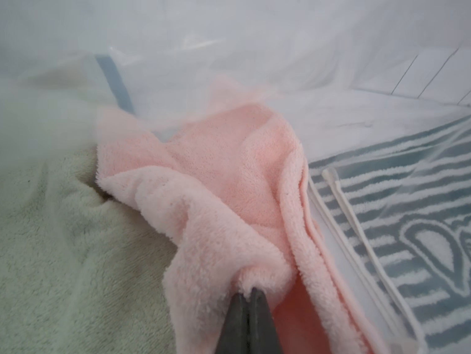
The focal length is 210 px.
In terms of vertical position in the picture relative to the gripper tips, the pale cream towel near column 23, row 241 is further up.
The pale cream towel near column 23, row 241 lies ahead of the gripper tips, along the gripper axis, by 6.2 cm.
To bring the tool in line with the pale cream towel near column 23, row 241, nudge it left.
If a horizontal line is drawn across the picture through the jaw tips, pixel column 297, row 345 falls below it.
